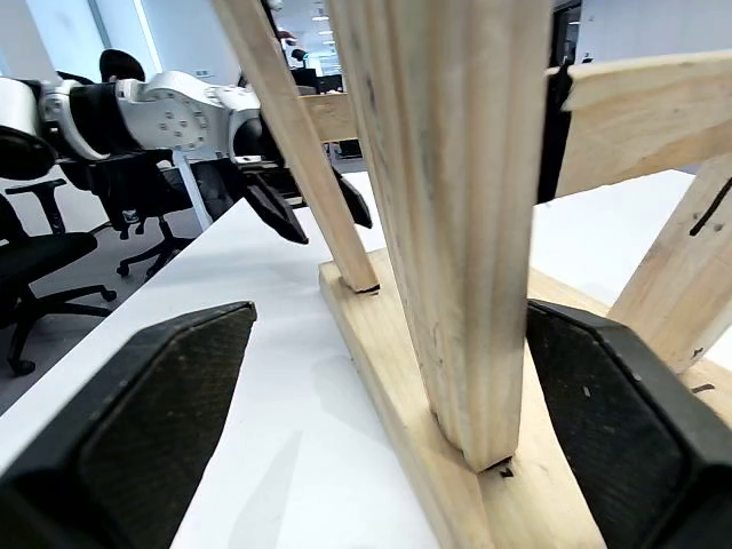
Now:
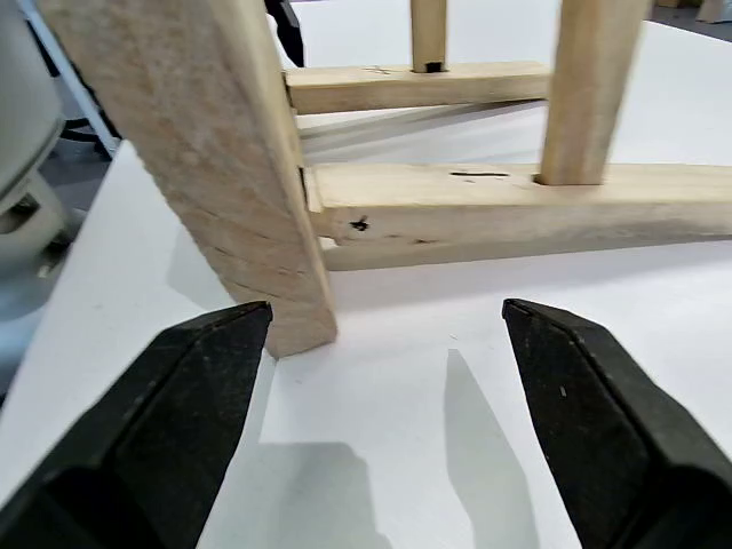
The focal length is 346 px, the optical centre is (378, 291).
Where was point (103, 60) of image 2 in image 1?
moved
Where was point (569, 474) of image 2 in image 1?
on the gripper
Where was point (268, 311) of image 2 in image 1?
on the gripper
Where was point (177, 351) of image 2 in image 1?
on the gripper
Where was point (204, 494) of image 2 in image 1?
on the gripper
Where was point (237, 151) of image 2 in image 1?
moved
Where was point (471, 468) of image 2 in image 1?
out of view
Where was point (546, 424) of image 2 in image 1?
on the gripper
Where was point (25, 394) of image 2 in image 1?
out of view
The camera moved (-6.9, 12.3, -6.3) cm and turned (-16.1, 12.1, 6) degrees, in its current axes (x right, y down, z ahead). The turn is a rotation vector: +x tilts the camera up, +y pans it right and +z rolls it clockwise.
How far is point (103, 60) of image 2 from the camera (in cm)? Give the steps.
Match in image 1: it moved, so can't triangulate
Depth: about 6.1 cm
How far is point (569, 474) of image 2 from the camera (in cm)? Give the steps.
Match in image 1: it moves with the camera, so can't triangulate
Depth: about 6.7 cm
